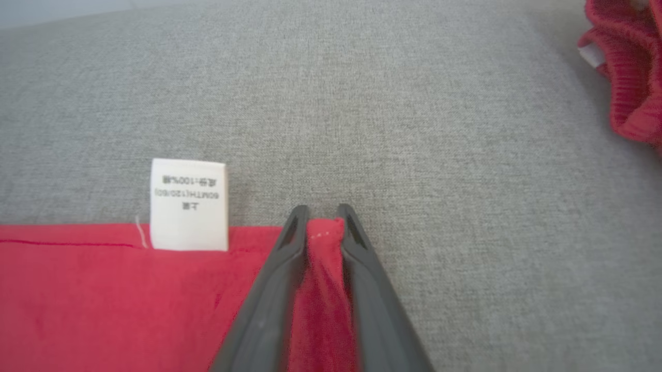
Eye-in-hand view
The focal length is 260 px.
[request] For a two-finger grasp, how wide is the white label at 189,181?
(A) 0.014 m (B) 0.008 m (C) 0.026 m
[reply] C
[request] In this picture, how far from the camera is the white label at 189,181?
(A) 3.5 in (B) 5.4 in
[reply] A
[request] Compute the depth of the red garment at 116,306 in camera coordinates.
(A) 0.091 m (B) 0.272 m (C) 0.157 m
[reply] A
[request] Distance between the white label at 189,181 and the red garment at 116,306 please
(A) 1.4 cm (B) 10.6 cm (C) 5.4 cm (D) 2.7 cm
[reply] C
